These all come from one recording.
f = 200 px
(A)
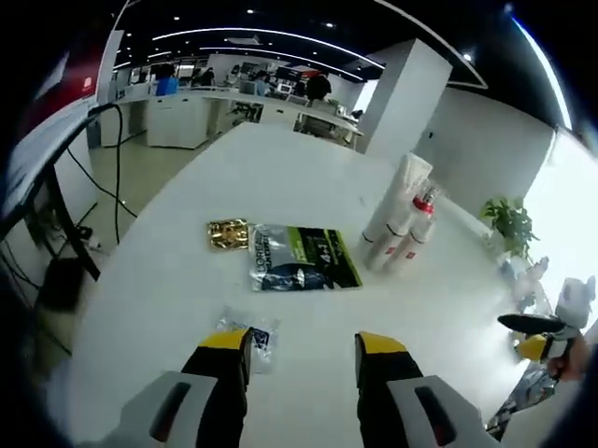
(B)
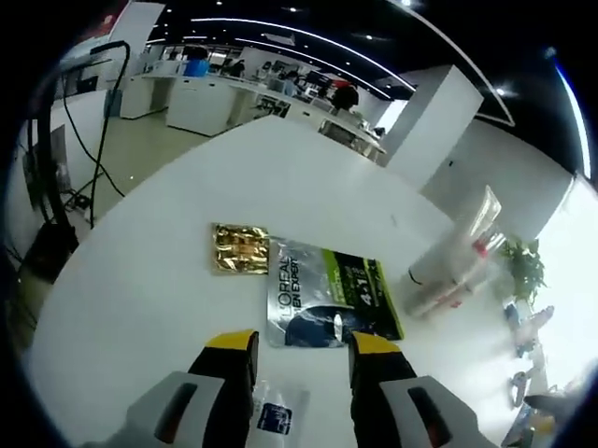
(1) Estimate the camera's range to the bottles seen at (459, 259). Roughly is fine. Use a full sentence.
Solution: Along the camera's viewing axis, the bottles seen at (459, 259) are 177 mm out.
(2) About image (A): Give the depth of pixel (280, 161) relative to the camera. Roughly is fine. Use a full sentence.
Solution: Relative to the camera, pixel (280, 161) sits at a depth of 517 mm.
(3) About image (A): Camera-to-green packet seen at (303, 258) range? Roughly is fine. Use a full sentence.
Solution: The distance from the camera to the green packet seen at (303, 258) comes out to 283 mm.
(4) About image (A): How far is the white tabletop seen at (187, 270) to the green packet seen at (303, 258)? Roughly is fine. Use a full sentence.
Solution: The real-world distance between the white tabletop seen at (187, 270) and the green packet seen at (303, 258) is approximately 160 mm.
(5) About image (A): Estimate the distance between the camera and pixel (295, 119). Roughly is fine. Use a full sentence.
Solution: The camera sees pixel (295, 119) at a depth of 1945 mm.
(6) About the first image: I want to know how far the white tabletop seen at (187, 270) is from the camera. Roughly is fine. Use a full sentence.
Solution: The z-distance from the camera to the white tabletop seen at (187, 270) is 211 mm.
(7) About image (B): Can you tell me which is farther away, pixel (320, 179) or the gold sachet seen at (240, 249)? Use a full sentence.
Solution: Comparing pixel (320, 179) with the gold sachet seen at (240, 249), the object at greater depth is pixel (320, 179).
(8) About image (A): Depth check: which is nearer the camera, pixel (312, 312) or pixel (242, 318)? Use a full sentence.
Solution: For pixel (312, 312) versus pixel (242, 318), closer to the camera is pixel (242, 318).
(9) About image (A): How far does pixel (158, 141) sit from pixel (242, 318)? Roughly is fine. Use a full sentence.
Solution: The distance of pixel (242, 318) from pixel (158, 141) is about 3075 mm.
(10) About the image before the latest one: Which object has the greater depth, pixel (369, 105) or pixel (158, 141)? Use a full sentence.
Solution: Of pixel (369, 105) and pixel (158, 141), the one with the larger depth is pixel (369, 105).
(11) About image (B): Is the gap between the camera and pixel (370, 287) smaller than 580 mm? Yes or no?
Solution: Yes.
